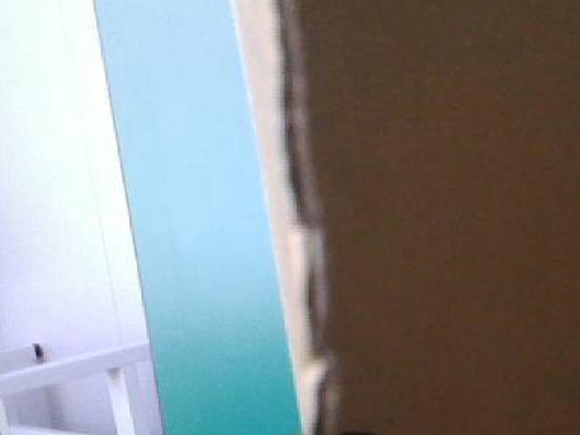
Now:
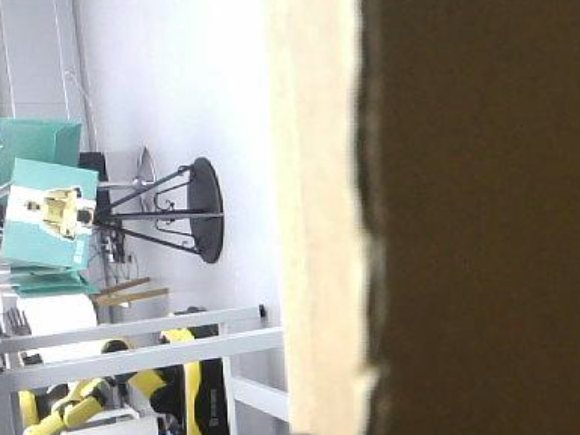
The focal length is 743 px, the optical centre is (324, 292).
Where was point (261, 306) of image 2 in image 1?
[36, 345]
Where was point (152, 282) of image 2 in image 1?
out of view
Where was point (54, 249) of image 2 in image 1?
out of view
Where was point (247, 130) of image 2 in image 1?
[3, 158]
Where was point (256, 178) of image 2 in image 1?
[18, 209]
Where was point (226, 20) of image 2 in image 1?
out of view
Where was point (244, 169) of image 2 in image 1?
[3, 200]
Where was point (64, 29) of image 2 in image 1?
out of view
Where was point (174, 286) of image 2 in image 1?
out of view
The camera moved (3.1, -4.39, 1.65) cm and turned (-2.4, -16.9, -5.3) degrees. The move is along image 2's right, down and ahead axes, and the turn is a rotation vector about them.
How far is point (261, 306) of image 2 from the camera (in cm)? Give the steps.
Same point in image 1: (36, 345)
Lens distortion: small
With the camera's turn undone = (36, 345) rotated by (2.4, 16.9, 5.3) degrees = (266, 296)
Parallax in y = 296 - 306 = -10 px
Pixels from centre = 296 - 292 = 4 px
Depth = (focal length * move down - pixels from centre * move ahead) / parallax = (743 * (-4.39) - 4 * 1.65) / (-10) = (-3261.77 - 6.6) / (-10) = -3268.37 / (-10) = 326.8 cm
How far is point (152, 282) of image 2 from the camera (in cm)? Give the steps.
Same point in image 1: out of view, so can't triangulate
Depth ≈ 482.3 cm
